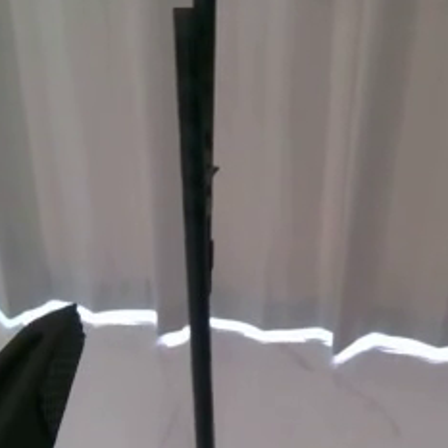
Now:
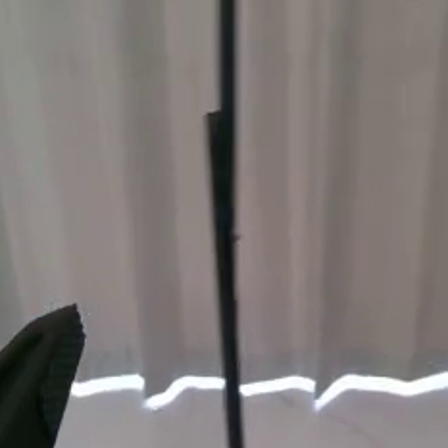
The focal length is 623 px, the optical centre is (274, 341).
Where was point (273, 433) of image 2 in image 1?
[275, 393]
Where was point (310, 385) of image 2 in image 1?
[330, 340]
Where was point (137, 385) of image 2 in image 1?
[152, 321]
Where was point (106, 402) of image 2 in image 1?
[120, 336]
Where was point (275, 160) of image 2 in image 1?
[313, 95]
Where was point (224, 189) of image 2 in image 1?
[189, 108]
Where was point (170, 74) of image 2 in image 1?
out of view
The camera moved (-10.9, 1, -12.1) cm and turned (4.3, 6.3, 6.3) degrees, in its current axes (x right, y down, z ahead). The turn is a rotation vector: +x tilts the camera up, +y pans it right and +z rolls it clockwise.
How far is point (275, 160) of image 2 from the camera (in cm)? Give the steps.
In image 1: (313, 95)
Lens distortion: small
With the camera's turn undone = (313, 95) rotated by (-4.3, -6.3, -6.3) degrees = (220, 148)
Shift in x = 220 - 275 = -55 px
Pixels from centre = 220 - 274 = -54 px
Depth = (focal length * move right - pixels from centre * move ahead) / shift = (623 * (-10.9) - (-54) * (-12.1)) / (-55) = (-6790.7 - 653.4) / (-55) = -7444.1 / (-55) = 135.3 cm
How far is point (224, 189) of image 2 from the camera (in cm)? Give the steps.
In image 1: (189, 108)
Lens distortion: small
With the camera's turn undone = (189, 108) rotated by (-4.3, -6.3, -6.3) degrees = (98, 170)
Shift in x = 98 - 224 = -126 px
Pixels from centre = 98 - 274 = -176 px
Depth = (focal length * move right - pixels from centre * move ahead) / shift = (623 * (-10.9) - (-176) * (-12.1)) / (-126) = (-6790.7 - 2129.6) / (-126) = -8920.3 / (-126) = 70.8 cm
